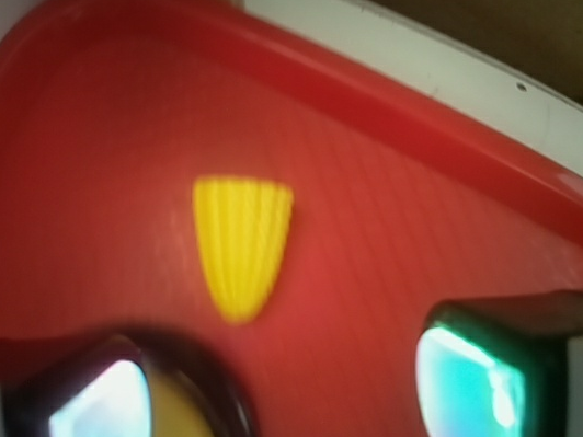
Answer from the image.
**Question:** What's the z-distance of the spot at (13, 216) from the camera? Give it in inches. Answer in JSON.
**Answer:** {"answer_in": 5.1}

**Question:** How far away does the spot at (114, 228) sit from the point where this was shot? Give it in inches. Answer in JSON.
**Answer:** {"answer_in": 5.2}

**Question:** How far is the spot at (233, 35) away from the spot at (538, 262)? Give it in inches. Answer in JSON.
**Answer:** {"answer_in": 5.7}

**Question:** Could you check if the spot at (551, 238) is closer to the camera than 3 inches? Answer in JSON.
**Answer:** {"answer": false}

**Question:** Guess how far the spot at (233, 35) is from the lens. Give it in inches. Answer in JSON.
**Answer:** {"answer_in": 5.3}

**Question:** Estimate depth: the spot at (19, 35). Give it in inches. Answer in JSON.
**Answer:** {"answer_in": 5.0}

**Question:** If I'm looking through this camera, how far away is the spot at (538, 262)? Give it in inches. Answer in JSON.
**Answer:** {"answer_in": 5.3}

